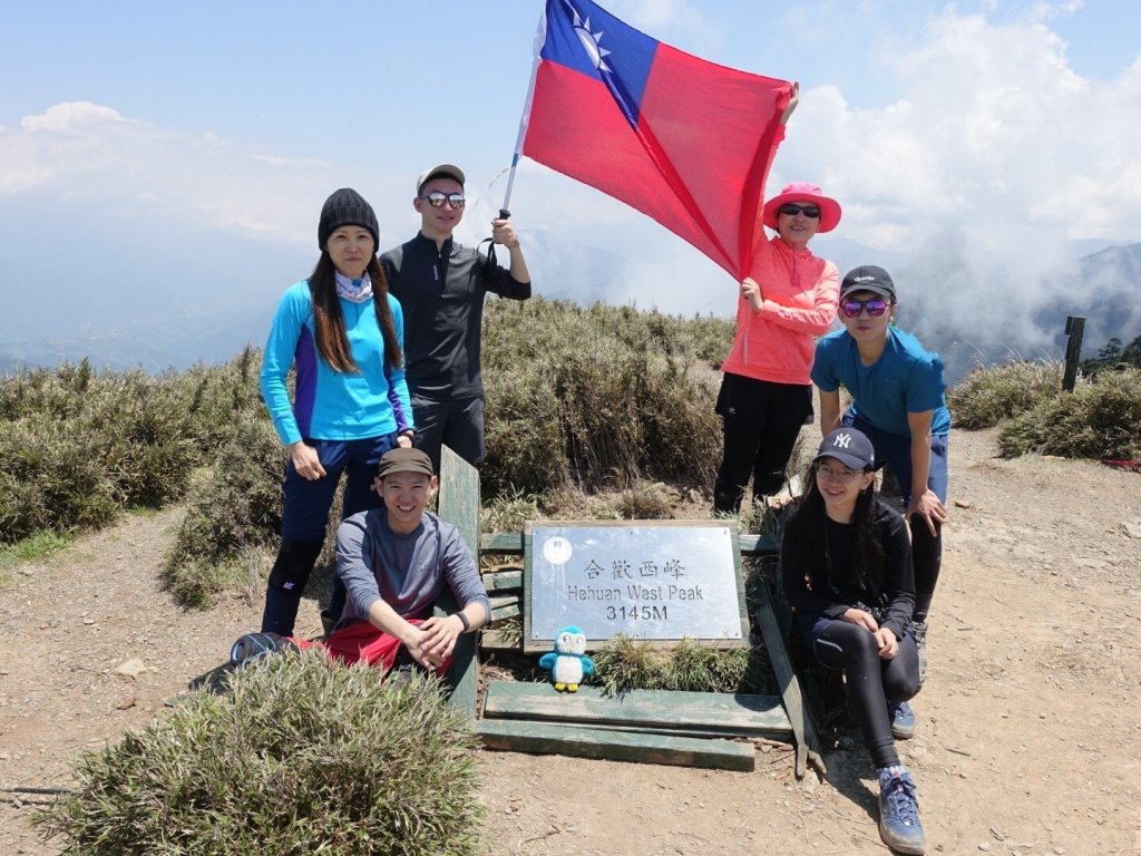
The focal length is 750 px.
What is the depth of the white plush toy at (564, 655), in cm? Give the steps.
Endpoints: (559, 632), (591, 678)
Real size ≈ 27.4 cm
Apparent size = √((591 - 559)² + (678 - 632)²) = 56 px
Distance = focal length · real size / apparent size = 750 · 27.4 / 56 = 367.0 cm
